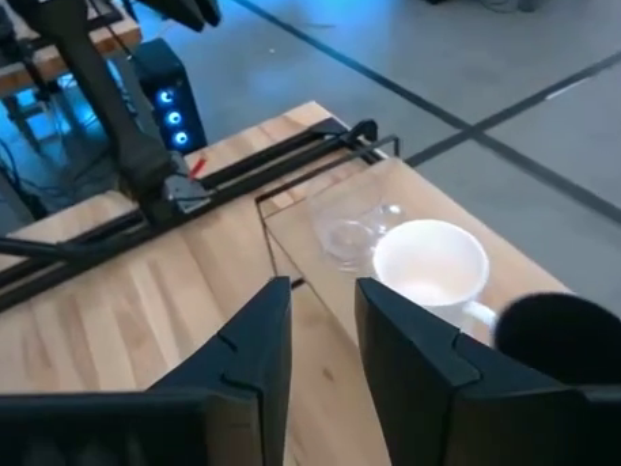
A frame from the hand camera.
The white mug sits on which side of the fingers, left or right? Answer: Right
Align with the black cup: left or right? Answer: Right
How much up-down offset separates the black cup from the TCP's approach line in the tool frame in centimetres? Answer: 10.7 centimetres down
